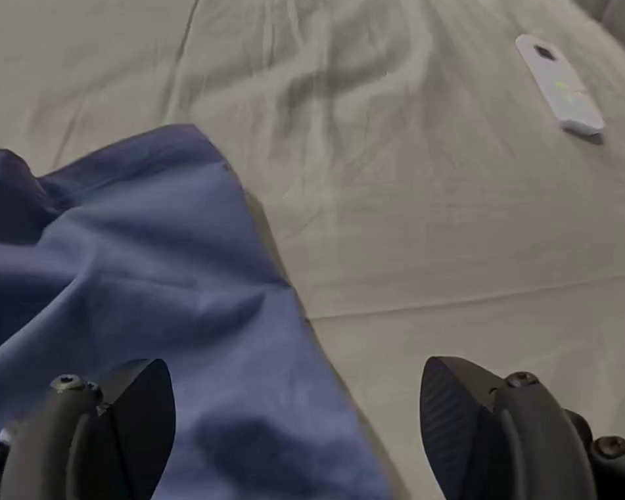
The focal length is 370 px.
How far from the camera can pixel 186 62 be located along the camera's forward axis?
0.226 meters

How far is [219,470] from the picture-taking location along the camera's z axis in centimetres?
12.1

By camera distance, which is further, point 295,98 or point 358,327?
point 295,98

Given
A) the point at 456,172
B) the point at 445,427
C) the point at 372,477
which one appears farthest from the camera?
the point at 456,172

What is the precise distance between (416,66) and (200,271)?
0.229 m

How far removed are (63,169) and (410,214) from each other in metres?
0.181

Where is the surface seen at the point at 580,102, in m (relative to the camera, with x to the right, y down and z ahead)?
(0.244, -0.123, 0.262)

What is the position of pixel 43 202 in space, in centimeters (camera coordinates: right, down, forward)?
(-12.7, -1.9, 14.5)

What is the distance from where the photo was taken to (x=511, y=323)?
17.0cm

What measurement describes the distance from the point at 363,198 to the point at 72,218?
0.144 m

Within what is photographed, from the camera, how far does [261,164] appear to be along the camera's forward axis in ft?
0.631

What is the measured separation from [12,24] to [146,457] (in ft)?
1.264

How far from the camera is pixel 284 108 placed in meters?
0.215

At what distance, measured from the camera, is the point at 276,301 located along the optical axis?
152 mm

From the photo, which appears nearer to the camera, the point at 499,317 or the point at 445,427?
the point at 445,427

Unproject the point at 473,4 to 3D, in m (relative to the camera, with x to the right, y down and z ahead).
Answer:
(0.199, -0.287, 0.356)

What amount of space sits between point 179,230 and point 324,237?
0.067 m

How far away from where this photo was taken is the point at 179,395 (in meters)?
0.132

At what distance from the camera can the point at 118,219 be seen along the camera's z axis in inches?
5.92

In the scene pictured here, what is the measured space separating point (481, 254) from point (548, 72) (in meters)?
0.241

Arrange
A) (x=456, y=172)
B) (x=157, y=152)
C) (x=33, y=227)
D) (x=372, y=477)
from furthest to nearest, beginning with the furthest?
(x=456, y=172) → (x=157, y=152) → (x=33, y=227) → (x=372, y=477)

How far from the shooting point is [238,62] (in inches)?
9.15

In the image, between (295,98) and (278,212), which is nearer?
(278,212)
